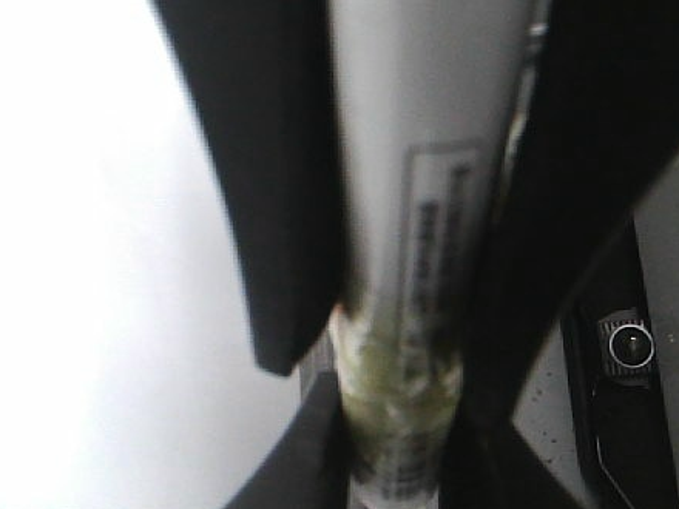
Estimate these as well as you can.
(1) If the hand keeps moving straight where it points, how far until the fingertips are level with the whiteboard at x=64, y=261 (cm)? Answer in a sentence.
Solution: Moving straight along its axis, the tool tip reaches the level of the whiteboard at x=64, y=261 after 10 cm.
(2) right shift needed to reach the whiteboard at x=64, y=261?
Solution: No
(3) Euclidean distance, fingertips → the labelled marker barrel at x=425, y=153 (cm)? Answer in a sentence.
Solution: The separation between the fingertips and the labelled marker barrel at x=425, y=153 measures 7 cm.
